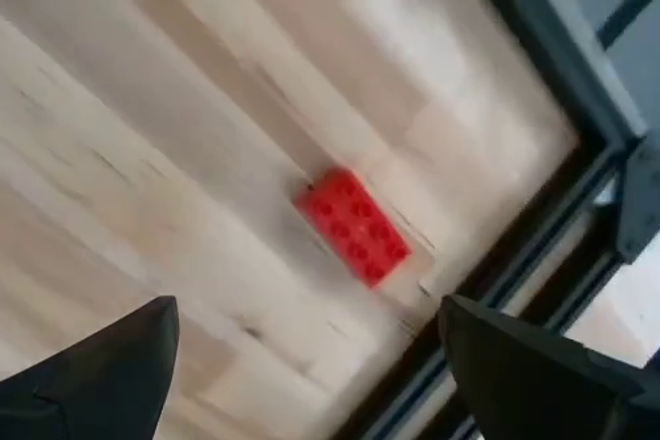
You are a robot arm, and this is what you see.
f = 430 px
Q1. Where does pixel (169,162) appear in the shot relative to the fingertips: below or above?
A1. Above

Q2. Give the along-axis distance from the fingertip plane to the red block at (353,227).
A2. 0.131 m

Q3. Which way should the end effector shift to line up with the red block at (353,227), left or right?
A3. Right

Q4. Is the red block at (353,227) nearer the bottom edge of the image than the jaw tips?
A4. No

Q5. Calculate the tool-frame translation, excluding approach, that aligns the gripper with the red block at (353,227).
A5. Right by 0.034 m and down by 0.022 m

